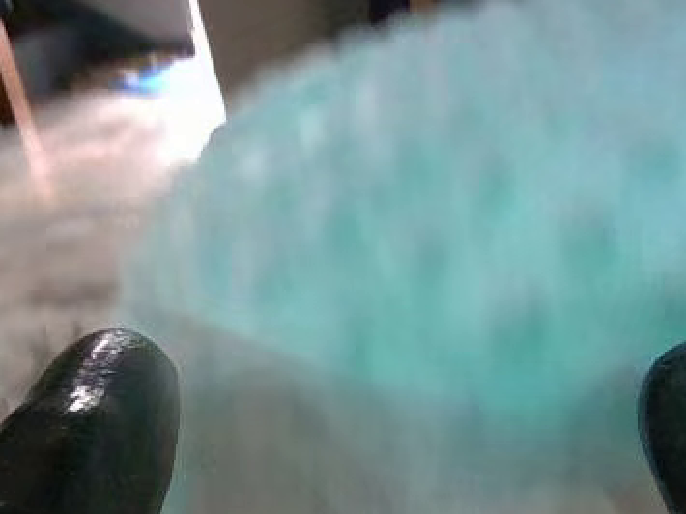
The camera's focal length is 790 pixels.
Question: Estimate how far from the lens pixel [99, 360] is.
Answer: Looks like 9.0 cm.

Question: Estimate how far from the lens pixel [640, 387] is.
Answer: Looks like 10.5 cm.

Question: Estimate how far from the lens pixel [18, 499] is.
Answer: Looks like 6.5 cm.

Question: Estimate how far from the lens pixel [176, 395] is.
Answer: Looks like 10.5 cm.

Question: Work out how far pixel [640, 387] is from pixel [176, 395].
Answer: roughly 6.3 cm

